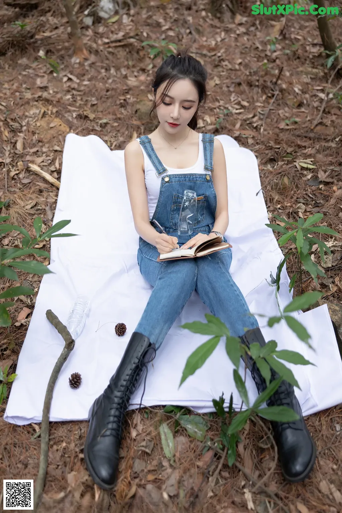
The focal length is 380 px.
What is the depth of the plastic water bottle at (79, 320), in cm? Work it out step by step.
Edge pixels: (86, 297), (71, 335)
Actual size ~ 26.7 cm
Size in the image = sqrt((86 - 71)**2 + (335 - 297)**2) = 41 px
Depth = focal length * actual size / size in the image = 380 * 26.7 / 41 = 247.5 cm
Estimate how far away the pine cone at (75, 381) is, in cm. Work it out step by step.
Edge pixels: (75, 372), (75, 388)
Actual size ~ 9.5 cm
Size in the image = 388 - 372 = 16 px
Depth = focal length * actual size / size in the image = 380 * 9.5 / 16 = 225.6 cm
